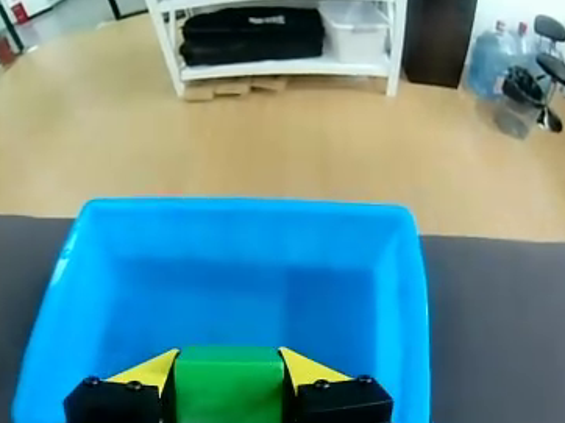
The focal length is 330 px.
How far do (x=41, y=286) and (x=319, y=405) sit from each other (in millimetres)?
306

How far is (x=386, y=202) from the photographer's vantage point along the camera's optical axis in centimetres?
115.2

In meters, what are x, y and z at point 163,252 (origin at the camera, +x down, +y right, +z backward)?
(0.030, -0.090, -0.238)

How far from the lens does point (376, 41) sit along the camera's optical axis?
136.1 centimetres

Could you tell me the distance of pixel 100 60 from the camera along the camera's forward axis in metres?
2.05

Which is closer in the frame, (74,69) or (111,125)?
(111,125)

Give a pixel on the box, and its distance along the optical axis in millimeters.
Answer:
[227, 277], 244 millimeters

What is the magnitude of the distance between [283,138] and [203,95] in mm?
528

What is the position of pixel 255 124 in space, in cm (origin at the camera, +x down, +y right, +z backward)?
(-39.1, -11.5, -143.9)

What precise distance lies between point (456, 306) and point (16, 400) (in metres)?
0.31

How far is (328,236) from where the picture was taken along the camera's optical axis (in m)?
0.21

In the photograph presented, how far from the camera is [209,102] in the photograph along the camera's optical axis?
1.57 m

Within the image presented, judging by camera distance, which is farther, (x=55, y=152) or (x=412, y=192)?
(x=55, y=152)

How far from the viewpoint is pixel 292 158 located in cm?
129.8

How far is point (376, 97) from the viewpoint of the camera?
1517 millimetres

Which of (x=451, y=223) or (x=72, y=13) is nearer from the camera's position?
(x=451, y=223)

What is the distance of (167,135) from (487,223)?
141.0 cm

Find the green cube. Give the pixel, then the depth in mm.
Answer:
(228, 398), 87 mm

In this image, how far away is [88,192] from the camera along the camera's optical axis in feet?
4.16
